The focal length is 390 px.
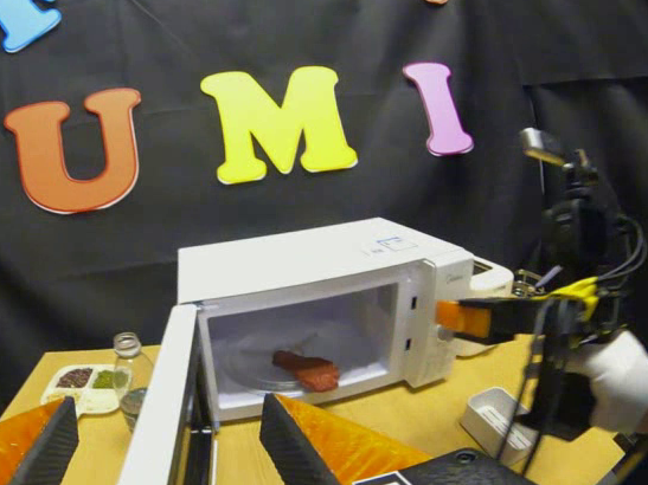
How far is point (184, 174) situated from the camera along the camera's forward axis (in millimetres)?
794

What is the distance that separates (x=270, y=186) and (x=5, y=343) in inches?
31.92

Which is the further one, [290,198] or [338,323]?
[290,198]

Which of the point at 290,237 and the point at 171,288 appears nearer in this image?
the point at 290,237

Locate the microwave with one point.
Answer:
[325,262]

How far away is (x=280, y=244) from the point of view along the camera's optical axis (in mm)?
649

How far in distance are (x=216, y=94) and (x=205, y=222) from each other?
1.150ft

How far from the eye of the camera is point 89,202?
70.2 cm

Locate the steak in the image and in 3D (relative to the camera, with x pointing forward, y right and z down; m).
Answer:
(305, 368), at (0.573, -0.018, 0.224)

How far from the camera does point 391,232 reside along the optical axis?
0.675 metres

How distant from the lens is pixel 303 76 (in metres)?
0.881

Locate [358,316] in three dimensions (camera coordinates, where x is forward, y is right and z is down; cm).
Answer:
(67.0, 6.7, 14.7)

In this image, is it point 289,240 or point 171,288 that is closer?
point 289,240

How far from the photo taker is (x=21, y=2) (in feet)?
1.713

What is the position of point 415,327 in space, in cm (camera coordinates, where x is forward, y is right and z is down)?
(55.9, 14.7, 14.1)

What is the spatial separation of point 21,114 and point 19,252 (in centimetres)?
37.3

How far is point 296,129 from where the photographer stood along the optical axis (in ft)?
2.941

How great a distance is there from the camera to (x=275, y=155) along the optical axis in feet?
2.897

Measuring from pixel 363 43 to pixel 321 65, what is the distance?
16.5cm
